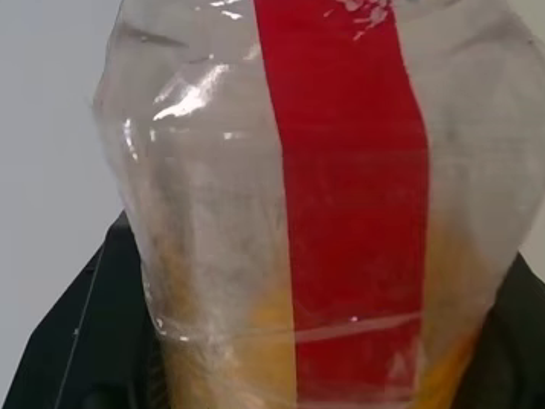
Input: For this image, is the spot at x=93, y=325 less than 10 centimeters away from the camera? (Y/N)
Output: Y
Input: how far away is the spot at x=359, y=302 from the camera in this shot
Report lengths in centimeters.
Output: 6.2 centimeters
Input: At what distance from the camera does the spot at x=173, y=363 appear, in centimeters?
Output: 6.9 centimeters
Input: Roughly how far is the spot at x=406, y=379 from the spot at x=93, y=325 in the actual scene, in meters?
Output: 0.033 meters
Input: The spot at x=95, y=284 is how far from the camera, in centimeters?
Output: 6.9 centimeters
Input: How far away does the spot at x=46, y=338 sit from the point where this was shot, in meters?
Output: 0.064 meters
